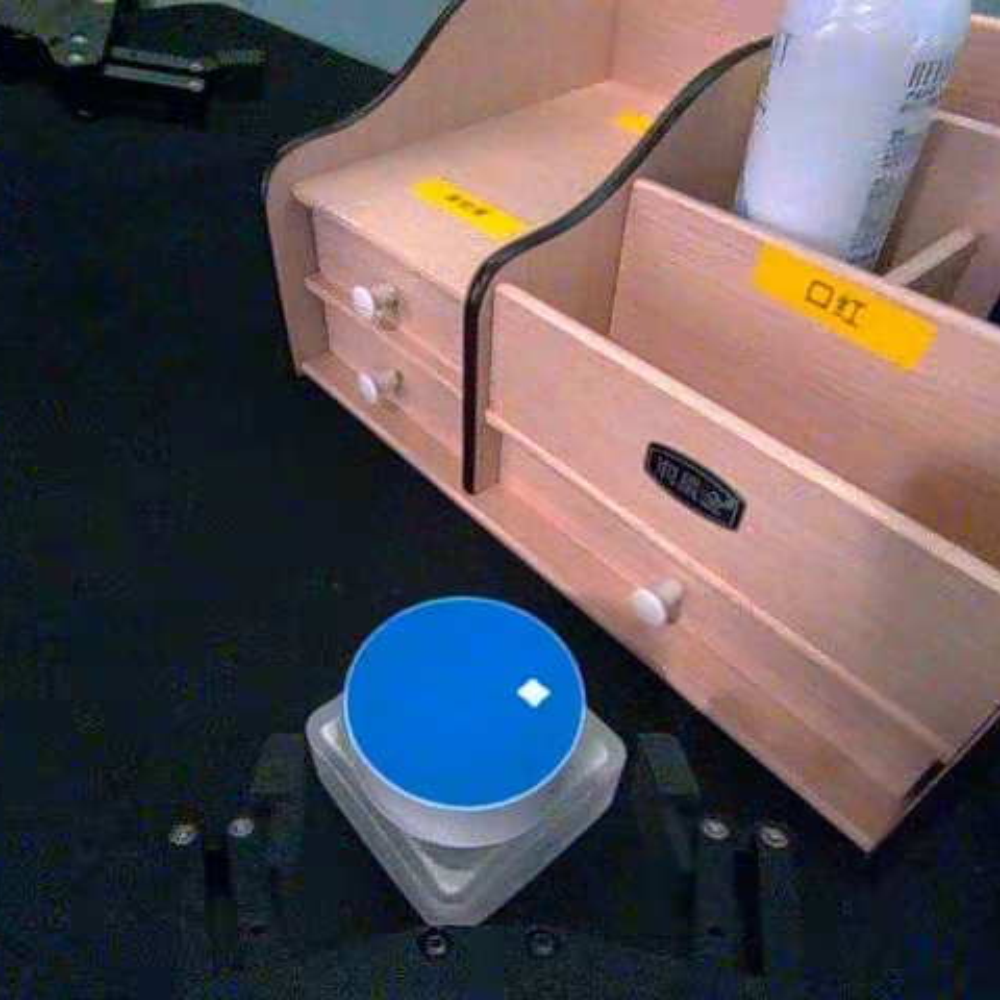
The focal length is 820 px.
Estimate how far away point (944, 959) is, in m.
0.20
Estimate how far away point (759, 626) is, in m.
0.22
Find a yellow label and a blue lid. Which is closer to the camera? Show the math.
Yellow label: pixel (851, 311), depth ≈ 21.3 cm
Blue lid: pixel (463, 692), depth ≈ 18.3 cm
Compare the depths: 18.3 < 21.3
Closer to the camera: blue lid
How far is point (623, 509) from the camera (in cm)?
23.7
